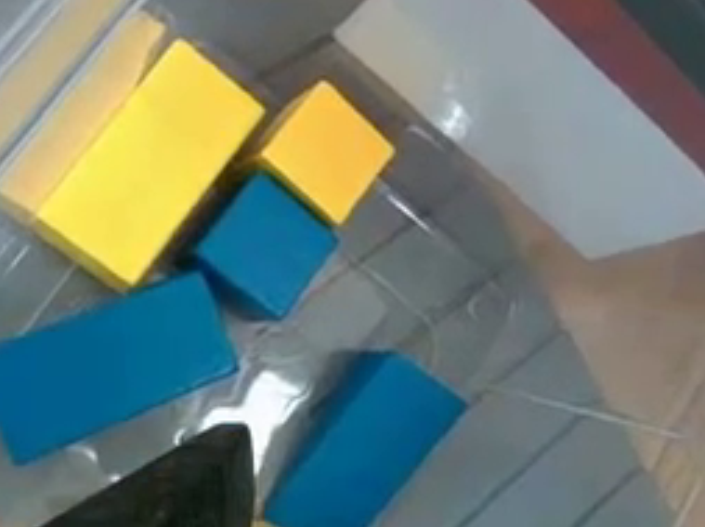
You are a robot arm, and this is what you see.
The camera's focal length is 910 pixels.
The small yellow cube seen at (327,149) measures 3.4 cm across.
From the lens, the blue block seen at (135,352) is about 24.6 cm away.
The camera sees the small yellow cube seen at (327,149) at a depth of 27.0 cm.
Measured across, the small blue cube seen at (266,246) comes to 3.2 cm.
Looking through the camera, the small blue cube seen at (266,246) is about 25.8 cm away.
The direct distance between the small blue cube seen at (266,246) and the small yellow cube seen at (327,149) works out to 3.6 cm.
